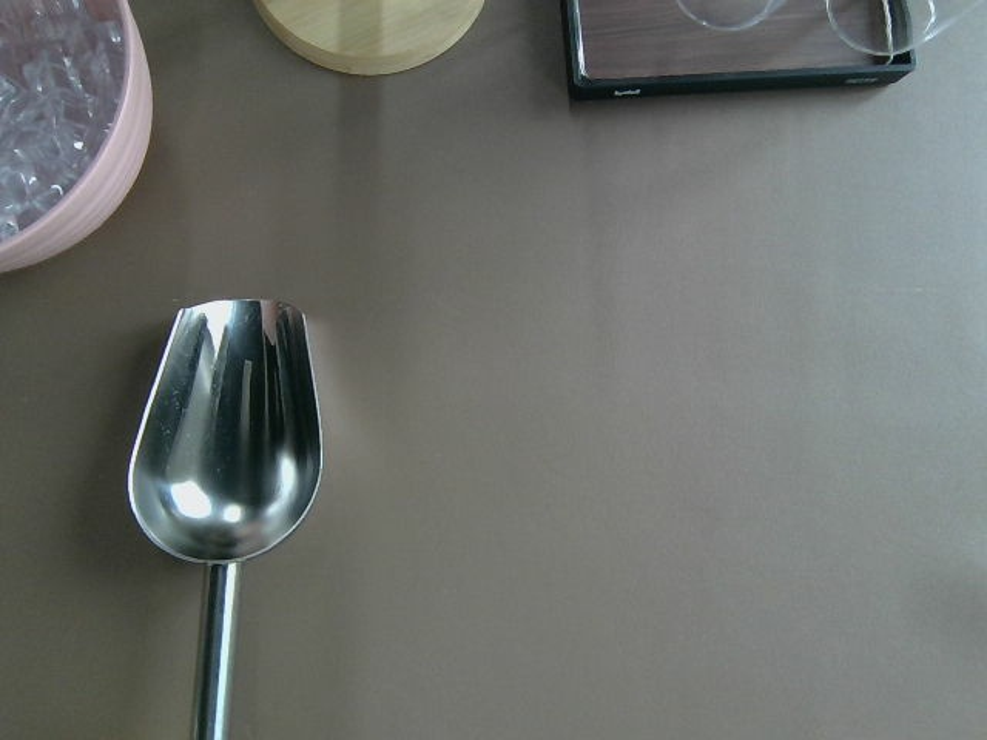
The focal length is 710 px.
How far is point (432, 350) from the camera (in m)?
0.42
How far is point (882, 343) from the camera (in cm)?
43.3
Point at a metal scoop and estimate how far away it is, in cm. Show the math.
Position in the image: (227, 450)
Opposite edges: (130, 488), (288, 535)
Span in pixels = √((288 - 130)² + (535 - 488)²) = 165 px
Actual span ≈ 8.4 cm
Depth = focal length · actual span / span in pixels = 710 · 8.4 / 165 = 36.1 cm
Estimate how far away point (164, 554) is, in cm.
39.9
